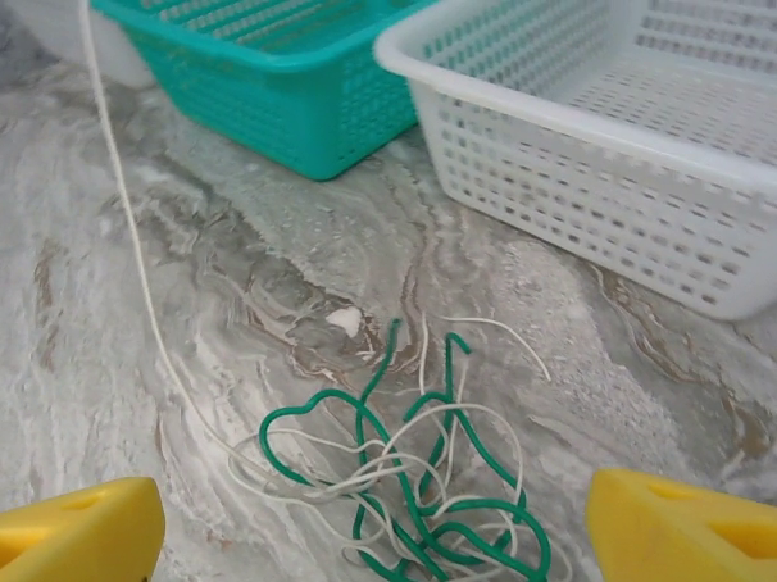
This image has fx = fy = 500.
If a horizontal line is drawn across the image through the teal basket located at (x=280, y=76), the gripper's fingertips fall below it.
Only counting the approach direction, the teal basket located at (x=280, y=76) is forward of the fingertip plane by 24 centimeters.
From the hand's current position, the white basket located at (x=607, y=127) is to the right.
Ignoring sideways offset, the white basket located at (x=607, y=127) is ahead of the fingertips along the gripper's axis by 14 centimeters.
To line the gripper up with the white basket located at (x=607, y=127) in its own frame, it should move 10 centimeters to the right and 5 centimeters up.
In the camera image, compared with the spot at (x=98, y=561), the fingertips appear higher.
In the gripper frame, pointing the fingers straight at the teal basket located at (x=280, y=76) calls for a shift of 5 centimeters to the left and 7 centimeters up.
